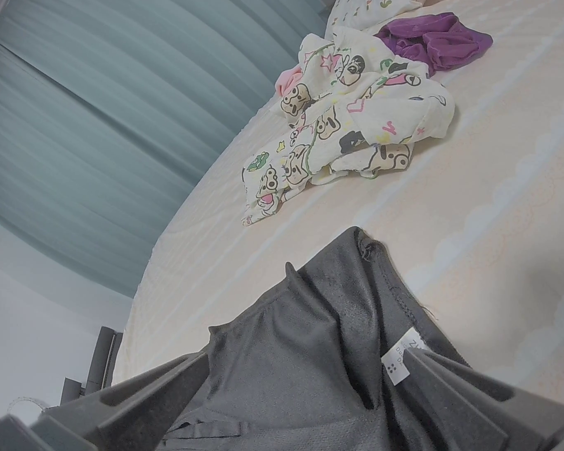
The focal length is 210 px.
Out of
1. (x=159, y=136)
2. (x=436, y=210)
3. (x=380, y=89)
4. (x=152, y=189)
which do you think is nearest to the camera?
(x=436, y=210)

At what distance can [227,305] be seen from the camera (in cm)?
27.4

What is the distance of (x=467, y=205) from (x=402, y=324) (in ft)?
0.306

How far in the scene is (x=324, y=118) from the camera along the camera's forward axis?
0.223 m

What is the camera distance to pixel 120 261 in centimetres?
186.4

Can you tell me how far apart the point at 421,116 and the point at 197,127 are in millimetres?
1533

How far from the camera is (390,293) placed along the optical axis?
127 mm

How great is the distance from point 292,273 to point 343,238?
0.180 feet

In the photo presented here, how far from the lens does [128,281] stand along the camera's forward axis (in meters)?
2.014

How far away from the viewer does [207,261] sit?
0.412 meters

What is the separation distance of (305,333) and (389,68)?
0.933 ft

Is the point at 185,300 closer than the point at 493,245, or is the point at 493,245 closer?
the point at 493,245

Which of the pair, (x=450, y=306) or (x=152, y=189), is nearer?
(x=450, y=306)

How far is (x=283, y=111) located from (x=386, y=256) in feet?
0.903

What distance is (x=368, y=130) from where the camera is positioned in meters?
0.165

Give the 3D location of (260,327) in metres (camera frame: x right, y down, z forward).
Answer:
(-0.021, 0.094, 0.185)

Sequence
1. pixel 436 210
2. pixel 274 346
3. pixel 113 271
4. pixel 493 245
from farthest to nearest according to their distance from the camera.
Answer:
pixel 113 271, pixel 274 346, pixel 436 210, pixel 493 245

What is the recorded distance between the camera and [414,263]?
127 mm

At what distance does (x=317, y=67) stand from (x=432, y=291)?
31.0 cm

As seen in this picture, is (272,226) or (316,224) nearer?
(316,224)

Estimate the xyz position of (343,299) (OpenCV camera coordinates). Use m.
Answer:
(0.044, 0.053, 0.143)

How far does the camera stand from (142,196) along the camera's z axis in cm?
156.7

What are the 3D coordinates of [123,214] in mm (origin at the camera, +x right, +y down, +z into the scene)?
(-1355, -123, 1609)
